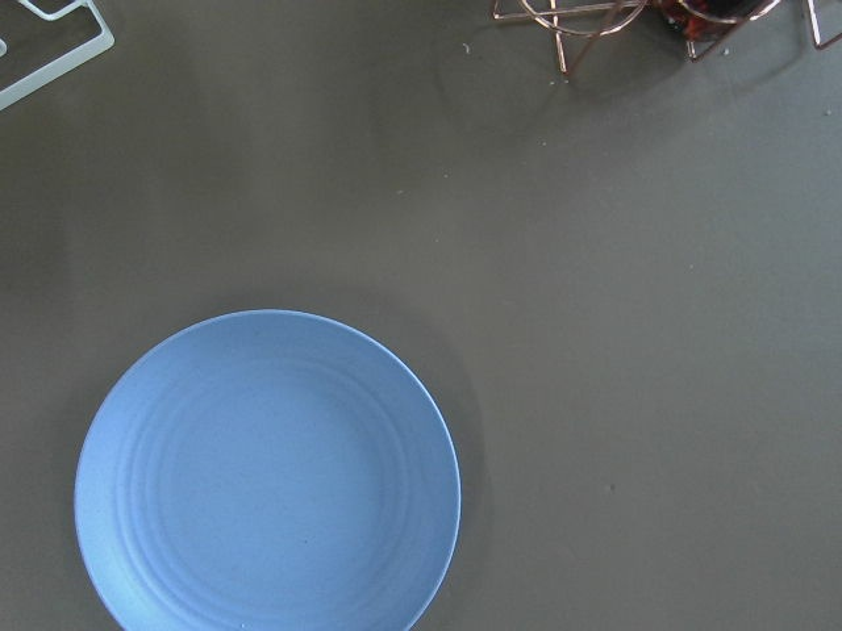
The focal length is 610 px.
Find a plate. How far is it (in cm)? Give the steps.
Position in the image: (267, 476)
Opposite edges: (78, 470), (457, 470)
Apparent span = 457 − 78 = 379 px
Actual span ≈ 22.3 cm
Distance = focal length × actual span ÷ apparent span = 610 × 22.3 ÷ 379 = 35.9 cm
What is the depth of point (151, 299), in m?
0.387
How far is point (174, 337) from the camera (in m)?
0.360
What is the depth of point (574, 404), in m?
0.399
